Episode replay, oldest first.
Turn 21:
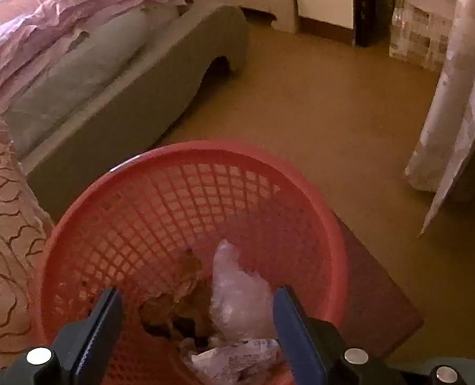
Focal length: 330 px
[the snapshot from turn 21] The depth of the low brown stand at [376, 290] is 13.1 inches.
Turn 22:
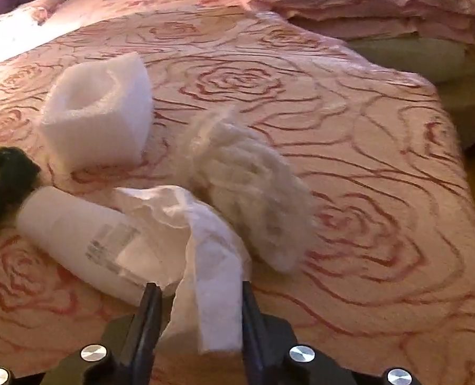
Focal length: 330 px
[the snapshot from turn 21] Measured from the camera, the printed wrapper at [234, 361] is 9.4 inches away.
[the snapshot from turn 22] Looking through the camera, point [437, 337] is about 5.0 inches away.
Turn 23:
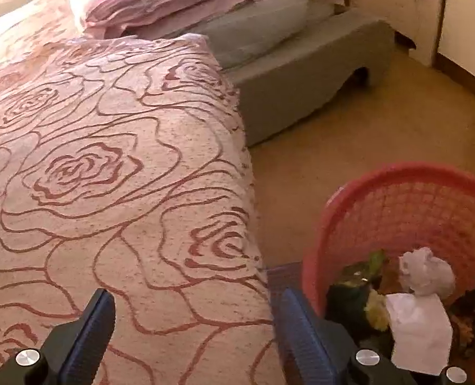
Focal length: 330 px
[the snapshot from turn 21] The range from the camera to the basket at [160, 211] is 10.9 inches.
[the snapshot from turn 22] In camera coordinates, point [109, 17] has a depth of 32.9 inches.
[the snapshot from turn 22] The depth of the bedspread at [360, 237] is 6.5 inches.
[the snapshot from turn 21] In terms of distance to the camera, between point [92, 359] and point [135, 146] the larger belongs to point [135, 146].
